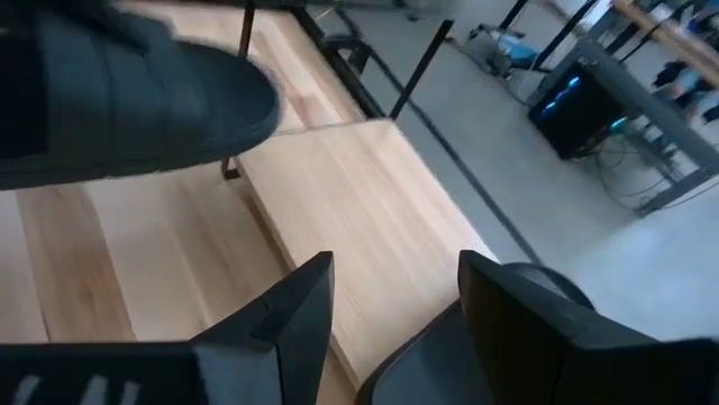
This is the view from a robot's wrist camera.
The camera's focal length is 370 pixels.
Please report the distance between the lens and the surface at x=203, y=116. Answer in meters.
Depth: 0.22 meters.
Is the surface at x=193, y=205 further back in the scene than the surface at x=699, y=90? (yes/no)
No.
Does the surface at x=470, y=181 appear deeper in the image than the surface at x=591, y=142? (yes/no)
No.
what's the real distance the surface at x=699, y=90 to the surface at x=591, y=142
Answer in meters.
Around 0.74 meters.
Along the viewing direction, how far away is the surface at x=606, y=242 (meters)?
Roughly 2.26 meters from the viewpoint.
